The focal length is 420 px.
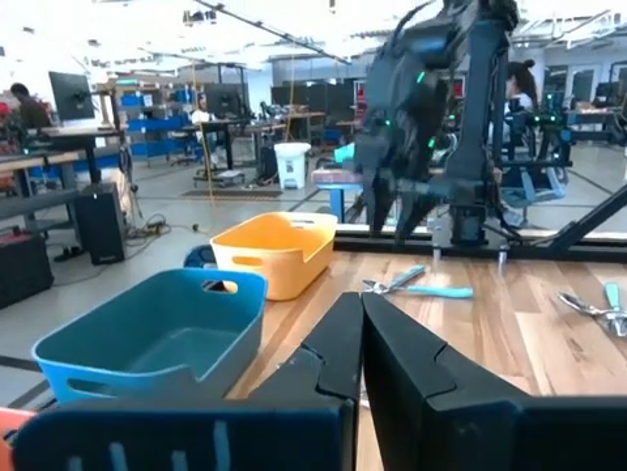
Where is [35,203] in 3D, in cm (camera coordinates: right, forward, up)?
(-207.8, 320.2, 23.9)

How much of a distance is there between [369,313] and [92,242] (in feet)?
12.36

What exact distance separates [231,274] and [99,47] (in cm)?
523.1

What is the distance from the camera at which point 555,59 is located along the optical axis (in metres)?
4.41

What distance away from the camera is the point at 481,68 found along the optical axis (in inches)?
25.05

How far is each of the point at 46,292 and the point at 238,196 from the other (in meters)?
2.67

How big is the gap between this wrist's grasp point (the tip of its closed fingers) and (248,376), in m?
0.35

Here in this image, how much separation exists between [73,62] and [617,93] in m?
5.82

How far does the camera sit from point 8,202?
3165 millimetres

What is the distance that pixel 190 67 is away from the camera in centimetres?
497.8

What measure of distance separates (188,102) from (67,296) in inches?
120.37

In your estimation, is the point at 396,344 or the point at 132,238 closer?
the point at 396,344

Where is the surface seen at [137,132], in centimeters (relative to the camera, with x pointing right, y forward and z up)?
(-207.7, 506.0, 121.3)

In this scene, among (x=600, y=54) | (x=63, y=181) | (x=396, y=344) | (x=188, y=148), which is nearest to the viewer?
(x=396, y=344)

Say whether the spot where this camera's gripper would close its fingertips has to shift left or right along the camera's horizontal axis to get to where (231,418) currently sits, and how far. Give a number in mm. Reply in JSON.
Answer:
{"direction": "left", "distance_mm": 20}

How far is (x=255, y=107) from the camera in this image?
5151mm

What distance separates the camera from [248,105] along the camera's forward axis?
5130mm

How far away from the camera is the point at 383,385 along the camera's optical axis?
8.0cm

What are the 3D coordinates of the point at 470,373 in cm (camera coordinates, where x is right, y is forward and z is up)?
(2.4, 6.3, -2.1)

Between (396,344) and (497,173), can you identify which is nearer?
(396,344)

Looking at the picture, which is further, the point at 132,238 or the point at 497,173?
the point at 132,238

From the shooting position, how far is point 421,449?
2.41 inches

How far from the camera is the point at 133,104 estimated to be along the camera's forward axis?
16.322 ft

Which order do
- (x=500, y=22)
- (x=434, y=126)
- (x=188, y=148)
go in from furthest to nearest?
(x=188, y=148)
(x=500, y=22)
(x=434, y=126)

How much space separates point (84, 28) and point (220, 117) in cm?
164.2

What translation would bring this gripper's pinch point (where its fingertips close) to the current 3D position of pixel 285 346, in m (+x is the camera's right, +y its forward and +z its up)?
(-0.044, 0.372, -0.105)

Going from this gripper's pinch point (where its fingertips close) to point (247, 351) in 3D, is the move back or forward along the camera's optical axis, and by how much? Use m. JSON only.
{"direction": "forward", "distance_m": 0.320}
